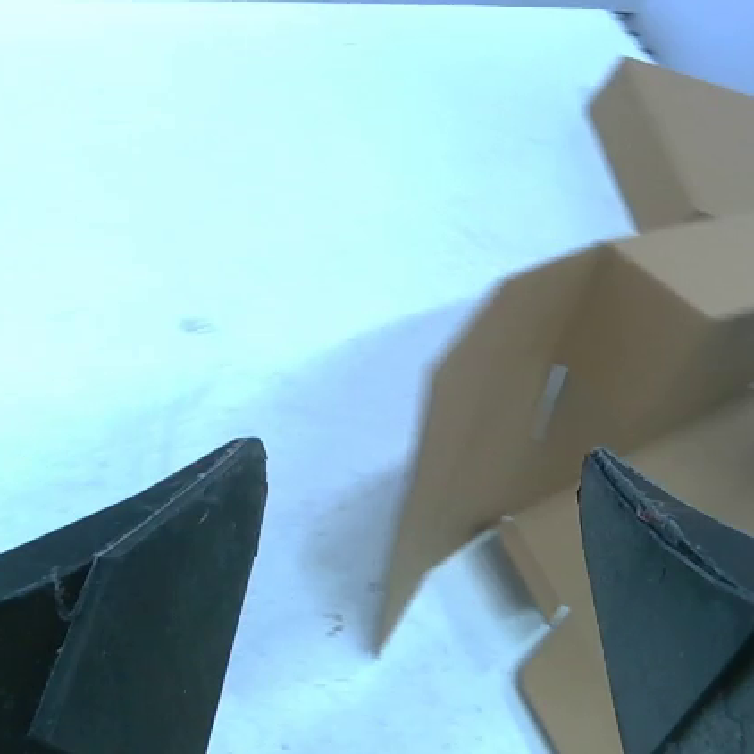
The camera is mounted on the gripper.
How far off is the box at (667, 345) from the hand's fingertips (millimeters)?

164

